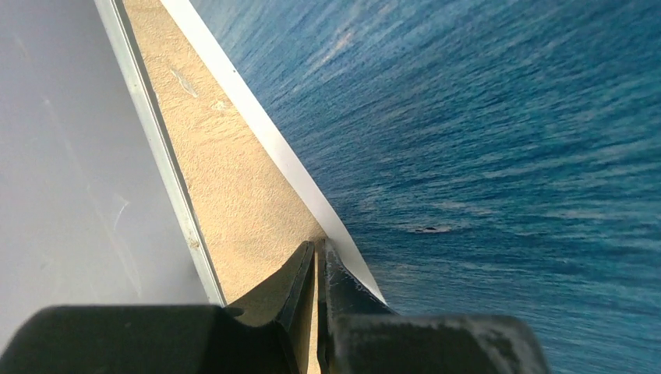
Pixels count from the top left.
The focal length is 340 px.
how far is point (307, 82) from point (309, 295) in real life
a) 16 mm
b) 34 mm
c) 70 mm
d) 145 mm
c
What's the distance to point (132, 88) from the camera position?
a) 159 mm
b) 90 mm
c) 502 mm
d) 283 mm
a
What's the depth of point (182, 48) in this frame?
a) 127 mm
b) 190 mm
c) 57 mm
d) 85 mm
a
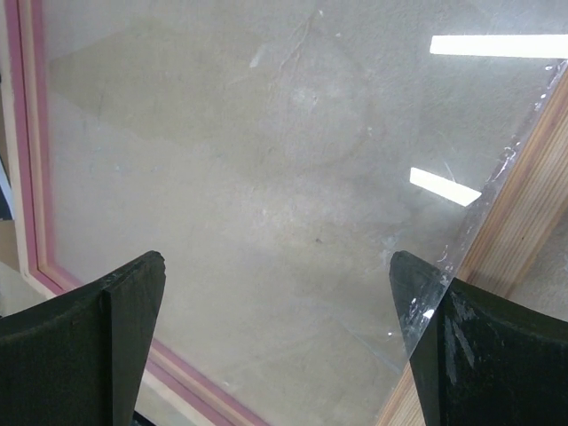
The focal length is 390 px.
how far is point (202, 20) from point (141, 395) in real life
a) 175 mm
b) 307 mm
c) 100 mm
b
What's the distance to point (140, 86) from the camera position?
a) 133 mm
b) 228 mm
b
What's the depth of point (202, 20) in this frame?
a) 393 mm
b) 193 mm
b
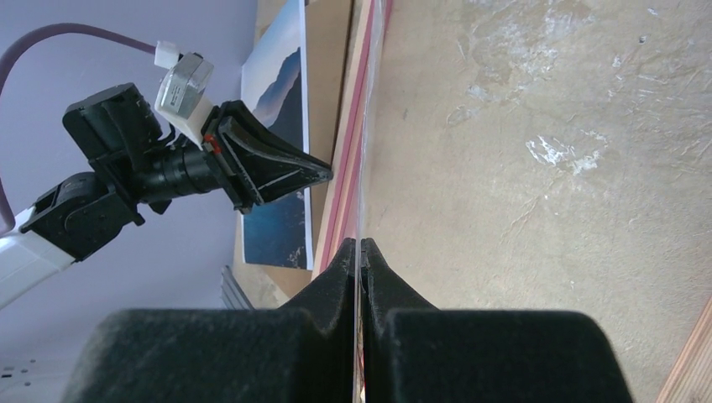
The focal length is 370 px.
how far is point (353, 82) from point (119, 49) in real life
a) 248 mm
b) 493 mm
b
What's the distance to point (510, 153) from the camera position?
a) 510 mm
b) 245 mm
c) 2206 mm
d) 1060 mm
b
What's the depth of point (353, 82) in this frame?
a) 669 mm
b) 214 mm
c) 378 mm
c
